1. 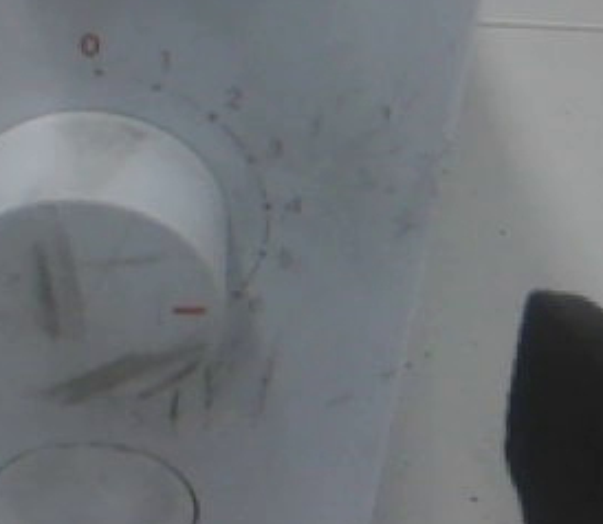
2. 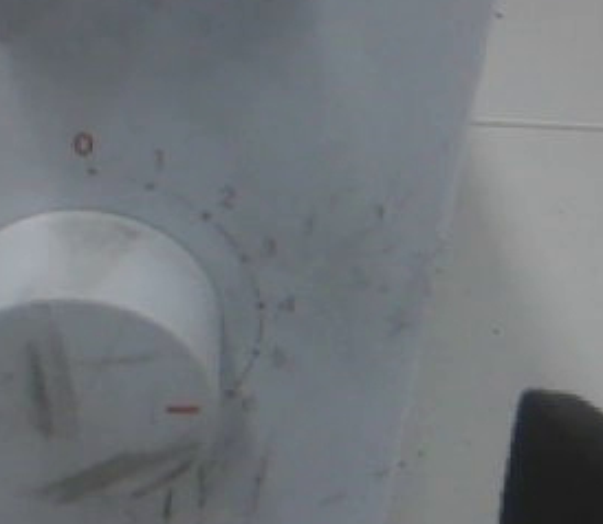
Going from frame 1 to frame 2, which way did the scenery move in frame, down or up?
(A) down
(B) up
(A) down
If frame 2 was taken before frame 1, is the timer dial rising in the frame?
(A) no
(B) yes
(B) yes
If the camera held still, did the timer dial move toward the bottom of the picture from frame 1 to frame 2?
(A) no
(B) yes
(B) yes
